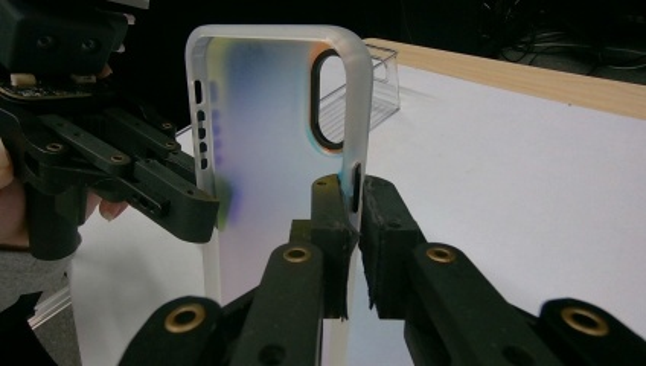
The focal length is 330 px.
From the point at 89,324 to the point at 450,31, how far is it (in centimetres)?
168.1

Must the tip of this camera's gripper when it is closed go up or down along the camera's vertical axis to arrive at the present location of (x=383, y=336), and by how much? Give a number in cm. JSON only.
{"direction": "down", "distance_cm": 9.8}

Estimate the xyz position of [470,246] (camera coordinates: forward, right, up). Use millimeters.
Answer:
(257, 115, -50)

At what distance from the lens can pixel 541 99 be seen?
362 mm

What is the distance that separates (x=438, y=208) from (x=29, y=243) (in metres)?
0.30

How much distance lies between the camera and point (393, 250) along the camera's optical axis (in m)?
0.07

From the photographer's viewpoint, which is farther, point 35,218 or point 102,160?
point 35,218

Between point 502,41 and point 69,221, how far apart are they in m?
1.92

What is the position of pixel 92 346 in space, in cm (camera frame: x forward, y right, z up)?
(27.0, -18.9, -13.6)

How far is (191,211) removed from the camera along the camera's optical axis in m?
0.13

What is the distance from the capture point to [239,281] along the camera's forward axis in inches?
6.75

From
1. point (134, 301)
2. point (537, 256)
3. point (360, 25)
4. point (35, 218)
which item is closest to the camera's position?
point (35, 218)

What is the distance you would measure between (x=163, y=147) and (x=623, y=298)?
29.3cm

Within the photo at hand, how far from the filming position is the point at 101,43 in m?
0.20

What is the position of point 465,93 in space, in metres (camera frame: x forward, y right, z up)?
(0.403, 0.175, 0.108)

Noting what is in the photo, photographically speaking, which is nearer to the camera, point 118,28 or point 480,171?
point 118,28

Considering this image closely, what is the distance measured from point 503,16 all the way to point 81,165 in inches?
76.80

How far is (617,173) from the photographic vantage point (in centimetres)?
27.2

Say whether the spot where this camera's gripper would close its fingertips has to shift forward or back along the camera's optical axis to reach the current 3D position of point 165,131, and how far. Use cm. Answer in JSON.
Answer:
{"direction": "forward", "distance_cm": 8.6}

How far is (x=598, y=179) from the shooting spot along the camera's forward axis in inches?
10.72

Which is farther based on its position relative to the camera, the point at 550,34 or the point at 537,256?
the point at 550,34

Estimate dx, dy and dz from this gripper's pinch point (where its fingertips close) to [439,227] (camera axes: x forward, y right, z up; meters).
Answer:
(0.163, 0.089, -0.032)

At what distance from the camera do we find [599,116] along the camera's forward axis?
32.3cm

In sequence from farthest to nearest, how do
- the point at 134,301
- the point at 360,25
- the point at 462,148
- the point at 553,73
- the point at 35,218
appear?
the point at 360,25 > the point at 553,73 > the point at 462,148 > the point at 134,301 > the point at 35,218

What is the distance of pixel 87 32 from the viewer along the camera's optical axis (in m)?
0.19

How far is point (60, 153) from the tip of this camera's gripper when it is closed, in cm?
14.2

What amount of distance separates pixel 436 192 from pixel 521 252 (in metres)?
0.09
